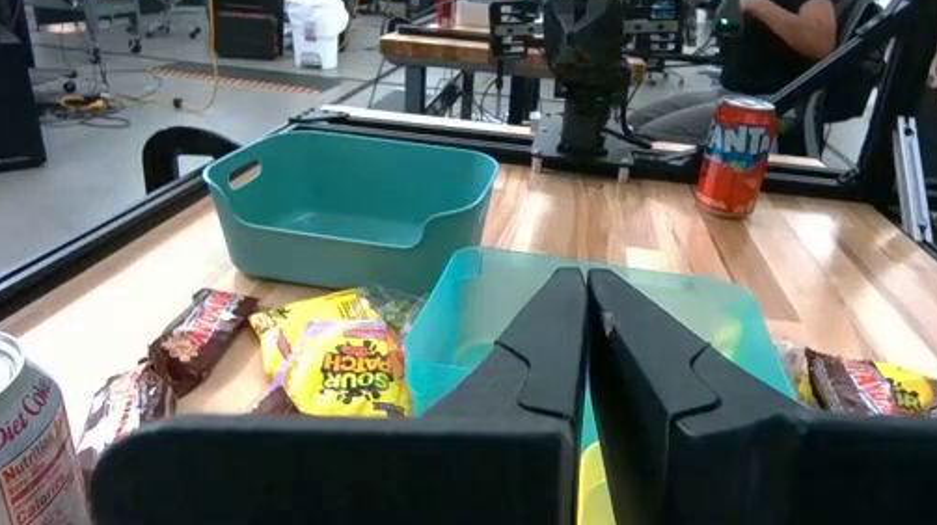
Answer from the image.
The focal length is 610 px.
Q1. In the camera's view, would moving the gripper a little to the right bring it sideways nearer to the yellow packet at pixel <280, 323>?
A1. no

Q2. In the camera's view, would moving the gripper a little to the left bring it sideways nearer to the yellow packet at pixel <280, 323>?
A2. yes

